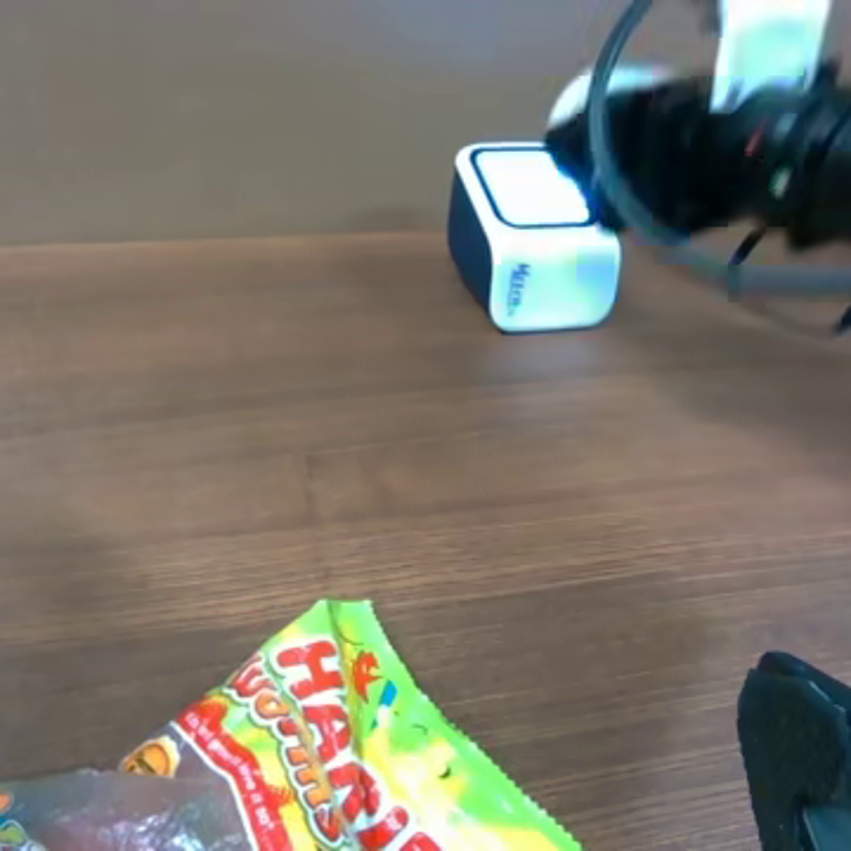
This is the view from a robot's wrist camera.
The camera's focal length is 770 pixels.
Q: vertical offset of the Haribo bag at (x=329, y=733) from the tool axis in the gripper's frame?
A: 11.4cm down
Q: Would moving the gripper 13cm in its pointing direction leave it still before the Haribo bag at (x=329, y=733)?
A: no
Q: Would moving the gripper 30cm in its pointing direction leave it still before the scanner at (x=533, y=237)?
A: yes
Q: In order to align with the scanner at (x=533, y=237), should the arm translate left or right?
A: right
